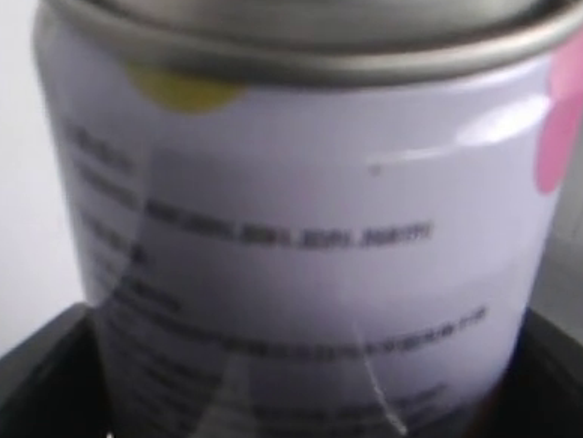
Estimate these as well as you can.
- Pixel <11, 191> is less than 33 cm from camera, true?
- yes
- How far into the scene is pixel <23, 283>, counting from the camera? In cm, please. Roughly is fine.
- approximately 21 cm
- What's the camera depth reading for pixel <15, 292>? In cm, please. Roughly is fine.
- approximately 21 cm
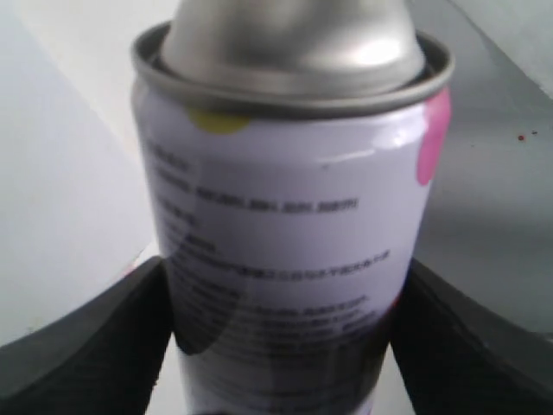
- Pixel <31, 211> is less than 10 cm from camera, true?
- no
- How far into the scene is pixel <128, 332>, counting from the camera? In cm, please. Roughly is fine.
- approximately 9 cm
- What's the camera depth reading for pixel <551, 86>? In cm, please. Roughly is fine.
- approximately 63 cm
